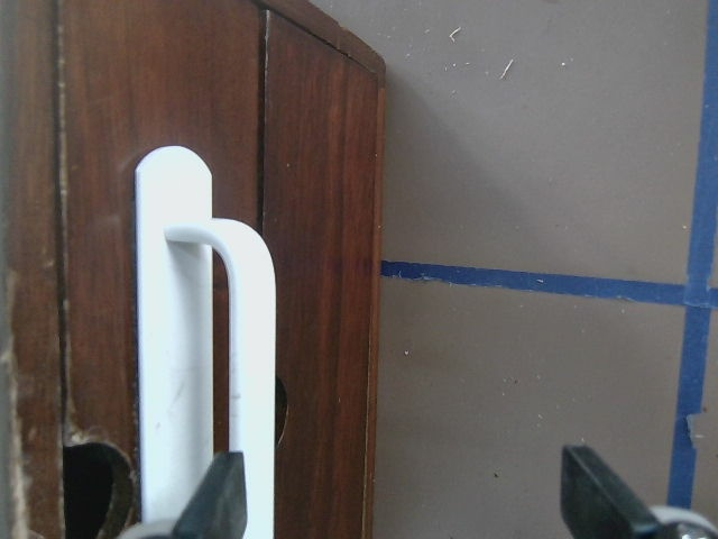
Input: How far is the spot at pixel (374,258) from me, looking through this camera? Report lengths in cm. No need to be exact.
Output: I'd say 30 centimeters.
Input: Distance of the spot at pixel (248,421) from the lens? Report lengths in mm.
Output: 148 millimeters or so.
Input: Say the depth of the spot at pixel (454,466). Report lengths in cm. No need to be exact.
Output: The depth is 29 centimeters.
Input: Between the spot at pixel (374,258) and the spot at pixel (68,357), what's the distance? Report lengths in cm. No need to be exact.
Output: My estimate is 18 centimeters.
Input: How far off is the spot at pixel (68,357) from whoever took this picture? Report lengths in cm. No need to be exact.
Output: Its depth is about 13 centimeters.
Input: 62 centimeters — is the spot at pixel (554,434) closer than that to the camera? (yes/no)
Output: yes
